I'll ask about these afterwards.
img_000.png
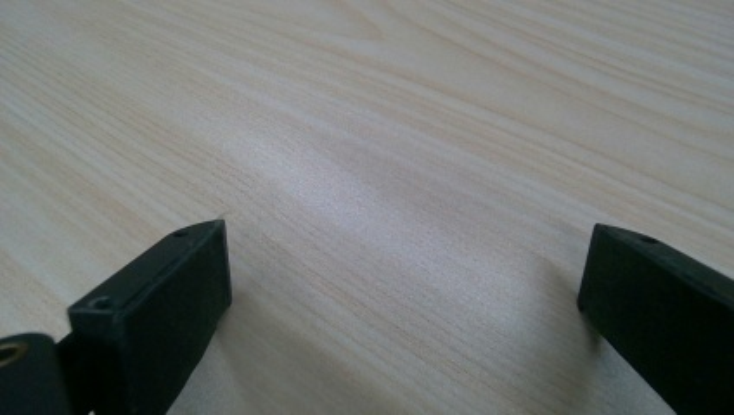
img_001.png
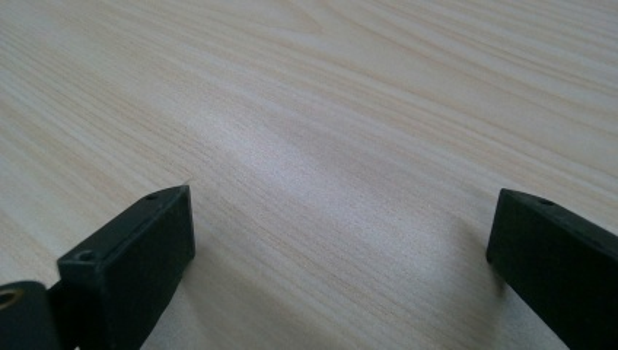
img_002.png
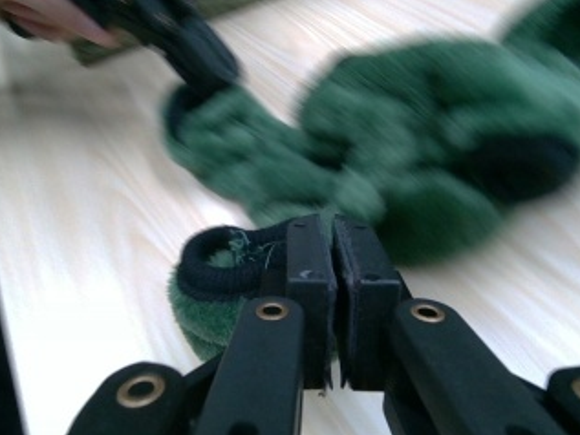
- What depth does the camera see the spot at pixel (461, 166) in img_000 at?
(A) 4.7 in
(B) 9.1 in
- (A) 4.7 in
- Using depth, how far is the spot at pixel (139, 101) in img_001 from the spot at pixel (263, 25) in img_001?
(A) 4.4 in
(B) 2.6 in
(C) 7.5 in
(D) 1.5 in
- (B) 2.6 in
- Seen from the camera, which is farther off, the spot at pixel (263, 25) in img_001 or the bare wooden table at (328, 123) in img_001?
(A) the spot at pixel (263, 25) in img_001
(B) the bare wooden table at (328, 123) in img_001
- (A) the spot at pixel (263, 25) in img_001
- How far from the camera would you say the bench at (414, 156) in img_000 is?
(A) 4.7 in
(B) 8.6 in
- (A) 4.7 in
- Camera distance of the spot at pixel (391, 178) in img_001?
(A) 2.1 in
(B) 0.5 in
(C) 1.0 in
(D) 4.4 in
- (D) 4.4 in
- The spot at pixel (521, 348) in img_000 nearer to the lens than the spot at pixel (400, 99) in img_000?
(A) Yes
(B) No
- (A) Yes
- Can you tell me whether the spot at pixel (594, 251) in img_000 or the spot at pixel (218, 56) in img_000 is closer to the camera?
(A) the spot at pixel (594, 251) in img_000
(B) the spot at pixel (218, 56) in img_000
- (A) the spot at pixel (594, 251) in img_000
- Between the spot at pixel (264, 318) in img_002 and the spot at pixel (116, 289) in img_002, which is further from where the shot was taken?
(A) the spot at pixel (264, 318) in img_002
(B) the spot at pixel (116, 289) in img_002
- (B) the spot at pixel (116, 289) in img_002
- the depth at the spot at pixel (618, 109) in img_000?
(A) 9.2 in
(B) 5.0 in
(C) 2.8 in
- (B) 5.0 in
